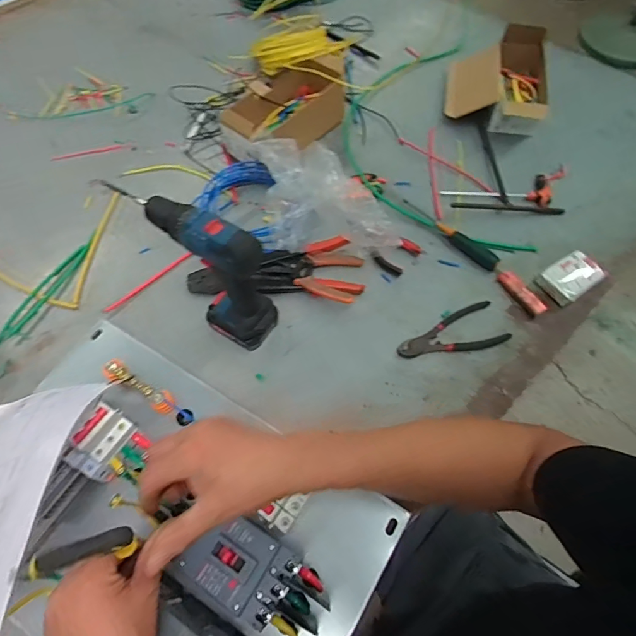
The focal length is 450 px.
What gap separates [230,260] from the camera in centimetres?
48.9

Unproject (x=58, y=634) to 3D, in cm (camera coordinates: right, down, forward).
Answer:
(-20.0, 24.4, 34.7)

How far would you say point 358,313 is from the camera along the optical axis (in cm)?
67.4

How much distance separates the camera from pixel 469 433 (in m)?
0.40

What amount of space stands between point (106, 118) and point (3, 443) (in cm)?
64.7

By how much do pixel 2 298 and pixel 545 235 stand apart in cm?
85.6

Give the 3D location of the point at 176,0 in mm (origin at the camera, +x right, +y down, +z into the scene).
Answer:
(-344, -775, 1099)

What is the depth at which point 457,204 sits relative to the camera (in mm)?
775

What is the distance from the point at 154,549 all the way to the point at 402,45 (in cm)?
99.0

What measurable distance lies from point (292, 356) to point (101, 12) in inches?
39.49

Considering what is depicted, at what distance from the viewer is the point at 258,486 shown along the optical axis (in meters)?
0.38

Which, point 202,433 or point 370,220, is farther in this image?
point 370,220

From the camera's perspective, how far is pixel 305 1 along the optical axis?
3.388 ft

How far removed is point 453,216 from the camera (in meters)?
0.76

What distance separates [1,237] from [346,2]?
35.44 inches

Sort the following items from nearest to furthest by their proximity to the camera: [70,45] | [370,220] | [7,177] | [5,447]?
[5,447] → [370,220] → [7,177] → [70,45]

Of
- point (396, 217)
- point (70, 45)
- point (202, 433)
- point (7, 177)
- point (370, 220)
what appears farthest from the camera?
point (70, 45)

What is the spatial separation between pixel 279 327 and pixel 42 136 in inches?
24.86

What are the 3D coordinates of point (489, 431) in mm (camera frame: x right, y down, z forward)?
(154, 103, 406)

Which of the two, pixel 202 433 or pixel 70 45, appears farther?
pixel 70 45

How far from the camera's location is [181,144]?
848 millimetres

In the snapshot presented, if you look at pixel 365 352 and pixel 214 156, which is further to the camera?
pixel 214 156

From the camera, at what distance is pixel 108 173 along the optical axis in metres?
0.82
